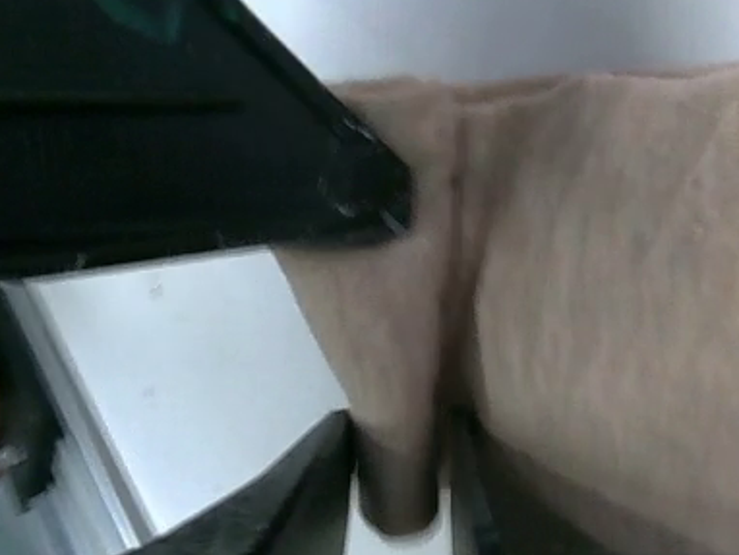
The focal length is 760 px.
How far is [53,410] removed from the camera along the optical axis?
361mm

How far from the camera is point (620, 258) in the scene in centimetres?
12.1

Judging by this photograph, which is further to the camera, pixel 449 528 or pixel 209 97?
pixel 449 528

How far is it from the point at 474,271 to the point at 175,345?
0.489 feet

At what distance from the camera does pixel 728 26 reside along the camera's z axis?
110mm

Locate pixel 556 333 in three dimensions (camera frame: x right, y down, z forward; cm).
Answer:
(3.2, 1.0, 13.0)

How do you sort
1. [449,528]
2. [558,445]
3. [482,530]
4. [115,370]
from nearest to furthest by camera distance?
[482,530] < [558,445] < [449,528] < [115,370]

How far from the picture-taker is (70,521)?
1.176ft

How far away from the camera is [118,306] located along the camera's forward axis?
0.299 m

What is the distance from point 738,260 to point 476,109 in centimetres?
5.5

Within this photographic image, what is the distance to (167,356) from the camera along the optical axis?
0.881 feet

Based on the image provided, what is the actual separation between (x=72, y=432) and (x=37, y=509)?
0.081 meters

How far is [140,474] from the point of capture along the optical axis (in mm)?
296

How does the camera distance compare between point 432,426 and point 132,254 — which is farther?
point 432,426

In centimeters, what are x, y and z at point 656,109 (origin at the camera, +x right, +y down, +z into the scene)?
(4.4, -2.6, 11.6)

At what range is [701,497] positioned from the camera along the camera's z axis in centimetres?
11.1

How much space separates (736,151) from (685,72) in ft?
0.055

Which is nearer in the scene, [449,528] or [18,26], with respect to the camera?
[18,26]

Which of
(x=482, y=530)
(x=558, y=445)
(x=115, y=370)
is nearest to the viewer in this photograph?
(x=482, y=530)

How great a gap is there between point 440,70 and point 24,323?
29.8 cm

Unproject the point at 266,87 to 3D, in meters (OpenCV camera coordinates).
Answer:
(-0.016, -0.030, 0.125)

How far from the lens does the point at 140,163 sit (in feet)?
0.389
